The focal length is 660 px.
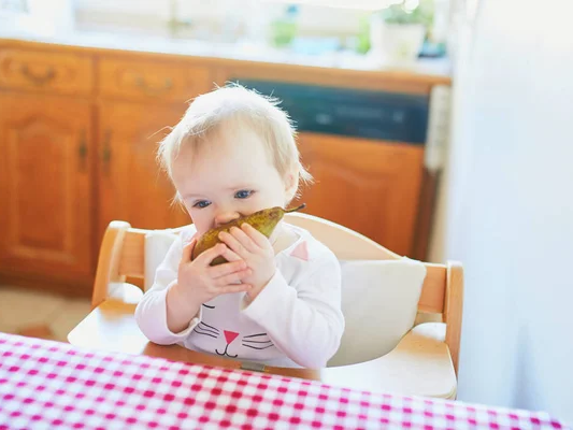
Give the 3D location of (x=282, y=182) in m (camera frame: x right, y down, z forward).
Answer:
(-0.01, -0.05, 0.93)

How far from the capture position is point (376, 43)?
2229mm

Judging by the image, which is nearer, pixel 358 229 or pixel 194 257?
pixel 194 257

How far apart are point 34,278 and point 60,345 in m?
2.08

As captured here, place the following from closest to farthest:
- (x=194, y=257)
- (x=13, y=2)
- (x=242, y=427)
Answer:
(x=242, y=427) < (x=194, y=257) < (x=13, y=2)

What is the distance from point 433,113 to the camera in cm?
205

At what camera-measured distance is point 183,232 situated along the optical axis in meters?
1.06

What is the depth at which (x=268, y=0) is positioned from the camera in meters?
2.75

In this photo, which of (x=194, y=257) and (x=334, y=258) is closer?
(x=194, y=257)

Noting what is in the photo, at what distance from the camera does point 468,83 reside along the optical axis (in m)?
1.76

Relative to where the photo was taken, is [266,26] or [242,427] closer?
[242,427]

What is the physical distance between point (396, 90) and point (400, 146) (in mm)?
176

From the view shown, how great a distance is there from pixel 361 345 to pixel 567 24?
0.56 m

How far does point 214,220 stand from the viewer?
87cm

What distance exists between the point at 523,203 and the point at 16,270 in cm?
208

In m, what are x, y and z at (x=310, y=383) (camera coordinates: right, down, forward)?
(0.02, 0.16, 0.63)

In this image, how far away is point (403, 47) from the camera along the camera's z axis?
84.6 inches

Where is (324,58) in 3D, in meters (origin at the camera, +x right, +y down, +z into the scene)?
(0.13, -0.53, 2.25)

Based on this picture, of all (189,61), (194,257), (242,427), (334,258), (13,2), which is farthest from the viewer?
(13,2)

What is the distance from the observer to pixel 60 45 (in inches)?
86.8

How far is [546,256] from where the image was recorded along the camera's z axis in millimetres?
861

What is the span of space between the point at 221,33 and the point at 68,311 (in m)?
1.22

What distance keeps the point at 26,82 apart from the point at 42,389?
1.93 m
